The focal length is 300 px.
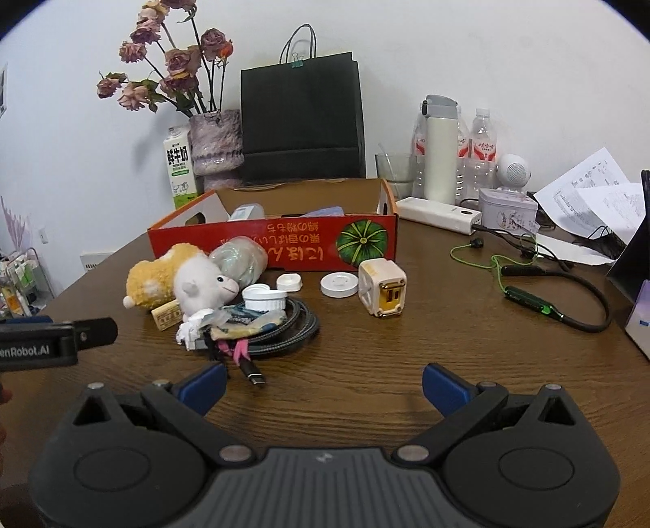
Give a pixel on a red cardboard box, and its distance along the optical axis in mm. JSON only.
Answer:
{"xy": [284, 244], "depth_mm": 349}

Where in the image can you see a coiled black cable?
[284, 325]

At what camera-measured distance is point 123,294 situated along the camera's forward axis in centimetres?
35.9

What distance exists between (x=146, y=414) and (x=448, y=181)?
1.898ft

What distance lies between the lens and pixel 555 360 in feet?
0.675

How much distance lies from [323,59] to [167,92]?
38.8cm

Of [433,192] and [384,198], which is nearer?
[384,198]

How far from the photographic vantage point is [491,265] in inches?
14.11

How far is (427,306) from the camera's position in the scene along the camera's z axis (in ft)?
0.958

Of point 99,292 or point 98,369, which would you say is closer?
point 98,369

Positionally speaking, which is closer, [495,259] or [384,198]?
[495,259]

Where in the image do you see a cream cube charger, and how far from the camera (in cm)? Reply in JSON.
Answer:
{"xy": [384, 293], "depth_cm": 26.9}

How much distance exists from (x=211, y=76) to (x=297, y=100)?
20.3cm

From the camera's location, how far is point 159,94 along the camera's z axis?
1.645 ft

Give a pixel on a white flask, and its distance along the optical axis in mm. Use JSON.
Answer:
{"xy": [439, 150], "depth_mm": 484}

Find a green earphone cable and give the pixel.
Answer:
(528, 297)

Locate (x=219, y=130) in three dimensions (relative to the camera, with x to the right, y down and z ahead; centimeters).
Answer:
(-23.6, -36.0, 57.1)

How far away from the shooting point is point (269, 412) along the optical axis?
0.197 metres

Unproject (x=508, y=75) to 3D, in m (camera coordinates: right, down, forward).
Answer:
(0.421, -0.501, 0.461)

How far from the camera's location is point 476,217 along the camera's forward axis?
45.1 cm

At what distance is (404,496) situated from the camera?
4.2 cm

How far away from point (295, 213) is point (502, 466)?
558 millimetres
